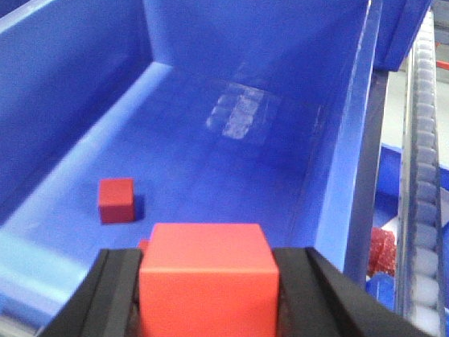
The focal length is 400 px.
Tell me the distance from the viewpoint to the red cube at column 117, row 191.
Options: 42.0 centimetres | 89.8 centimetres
42.0 centimetres

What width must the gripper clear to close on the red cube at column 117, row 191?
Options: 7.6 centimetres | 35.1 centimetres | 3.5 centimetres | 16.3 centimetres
3.5 centimetres

